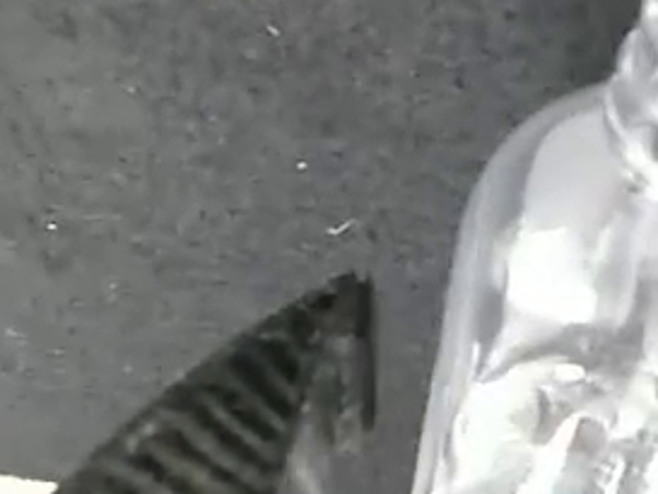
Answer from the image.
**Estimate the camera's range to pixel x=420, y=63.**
12.7 centimeters.

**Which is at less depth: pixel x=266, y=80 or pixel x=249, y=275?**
Pixel x=266, y=80.

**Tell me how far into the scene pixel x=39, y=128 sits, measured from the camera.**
15.8 centimeters.

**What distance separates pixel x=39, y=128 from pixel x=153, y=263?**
2.7 centimeters.

